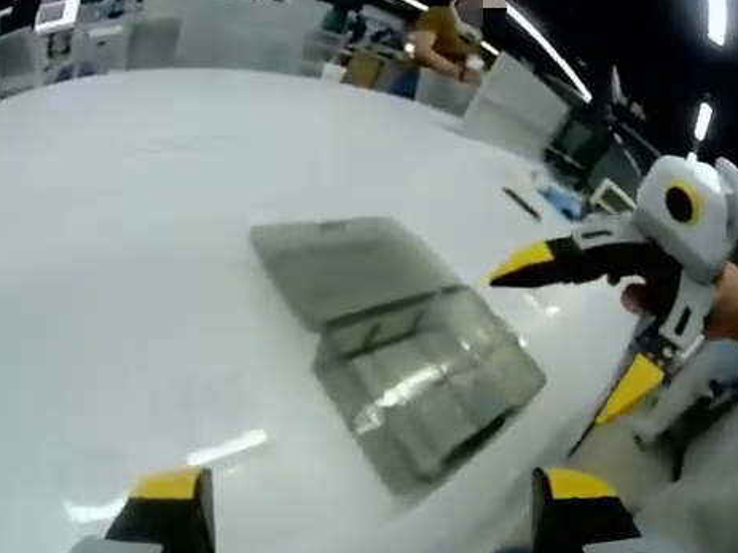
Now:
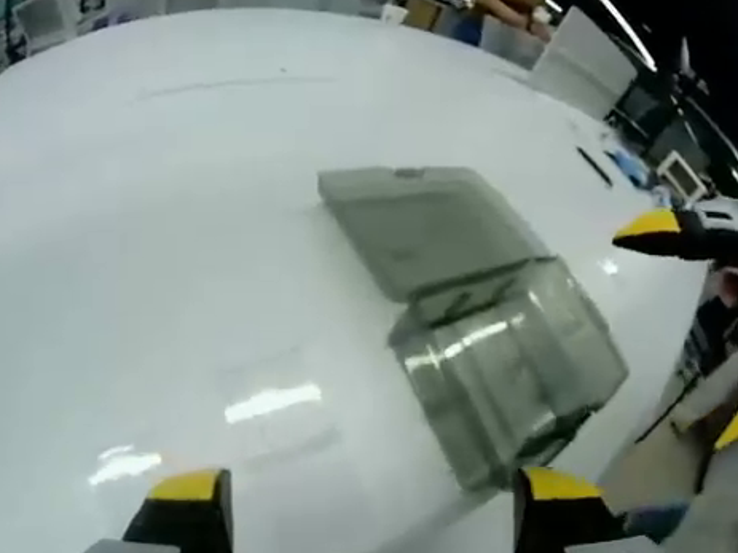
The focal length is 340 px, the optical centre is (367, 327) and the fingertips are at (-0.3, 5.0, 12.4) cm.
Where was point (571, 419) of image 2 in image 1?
[488, 425]
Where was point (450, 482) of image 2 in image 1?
[379, 488]
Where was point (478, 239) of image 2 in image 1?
[394, 277]
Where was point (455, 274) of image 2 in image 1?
[365, 306]
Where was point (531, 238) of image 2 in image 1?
[443, 272]
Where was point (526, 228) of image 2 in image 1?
[439, 264]
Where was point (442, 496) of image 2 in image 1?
[374, 501]
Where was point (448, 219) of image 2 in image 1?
[369, 263]
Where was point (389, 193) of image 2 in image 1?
[314, 244]
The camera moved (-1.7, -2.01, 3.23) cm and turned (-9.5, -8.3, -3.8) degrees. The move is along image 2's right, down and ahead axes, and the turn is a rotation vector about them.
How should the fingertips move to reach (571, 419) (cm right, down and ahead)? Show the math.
Match in image 1: (488, 425)
Lens distortion: too large to triangulate
Depth by eye: about 20.0 cm
Right of the camera: about 14.3 cm
Down from the camera: about 6.5 cm
Offset = (right, down, depth) - fingertips = (14.3, 6.5, 20.0) - (-0.3, 5.0, 12.4) = (14.6, 1.5, 7.6) cm
Is that point where the fingertips would close? no
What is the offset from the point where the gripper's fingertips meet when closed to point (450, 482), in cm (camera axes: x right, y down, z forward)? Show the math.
Match in image 1: (379, 488)
Lens distortion: noticeable, but triangulation still works here
With the camera's turn undone = (379, 488) rotated by (9.5, 8.3, 3.8) degrees = (418, 427)
Shift in y = 427 - 482 = -55 px
Pixels from centre = 427 - 327 = 100 px
Depth = (focal length * move down - pixels from centre * move ahead) / shift = (340 * (-2.01) - 100 * 3.23) / (-55) = (-683.4 - 323) / (-55) = -1006.4 / (-55) = 18.3 cm
Right of the camera: about 5.0 cm
Down from the camera: about 9.2 cm
Offset = (right, down, depth) - fingertips = (5.0, 9.2, 18.3) - (-0.3, 5.0, 12.4) = (5.3, 4.2, 5.9) cm
Is that point where the fingertips would close? no
